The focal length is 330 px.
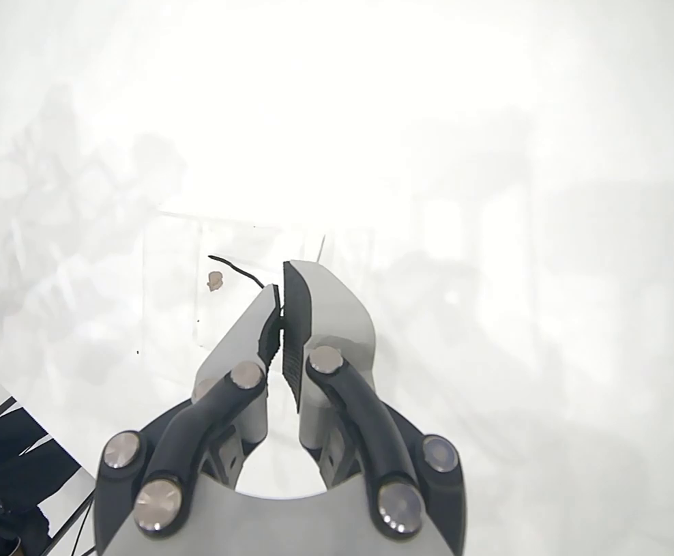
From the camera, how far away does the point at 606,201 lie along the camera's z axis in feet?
0.477

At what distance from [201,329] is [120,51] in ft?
0.661

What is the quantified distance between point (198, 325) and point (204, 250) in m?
0.051

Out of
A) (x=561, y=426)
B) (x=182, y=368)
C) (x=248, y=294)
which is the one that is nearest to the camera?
(x=561, y=426)

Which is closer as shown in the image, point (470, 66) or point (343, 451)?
point (343, 451)

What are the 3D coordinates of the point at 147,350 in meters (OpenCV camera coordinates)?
(-0.140, 0.056, 0.229)

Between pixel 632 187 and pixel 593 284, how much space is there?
43 mm

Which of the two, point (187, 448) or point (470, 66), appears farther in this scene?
point (470, 66)

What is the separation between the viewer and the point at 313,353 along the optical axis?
0.273 feet

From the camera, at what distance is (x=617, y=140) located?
0.461 feet

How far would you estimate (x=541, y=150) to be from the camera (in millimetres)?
148

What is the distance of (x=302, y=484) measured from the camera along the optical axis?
0.209 metres

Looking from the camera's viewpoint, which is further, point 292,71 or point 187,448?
point 292,71

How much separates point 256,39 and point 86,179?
164mm

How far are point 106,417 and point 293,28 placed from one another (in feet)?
1.036

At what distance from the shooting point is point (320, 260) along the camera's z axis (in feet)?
0.601

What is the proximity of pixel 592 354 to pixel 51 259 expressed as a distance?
366 millimetres

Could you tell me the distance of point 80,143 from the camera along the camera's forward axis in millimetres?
217

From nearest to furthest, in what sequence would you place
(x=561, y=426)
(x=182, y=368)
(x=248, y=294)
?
(x=561, y=426), (x=248, y=294), (x=182, y=368)

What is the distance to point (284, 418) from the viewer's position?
206mm

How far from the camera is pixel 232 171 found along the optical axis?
19.0cm

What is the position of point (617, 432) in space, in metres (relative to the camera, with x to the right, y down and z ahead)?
(0.126, 0.070, 0.158)

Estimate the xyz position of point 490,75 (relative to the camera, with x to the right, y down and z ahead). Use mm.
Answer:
(69, -90, 148)
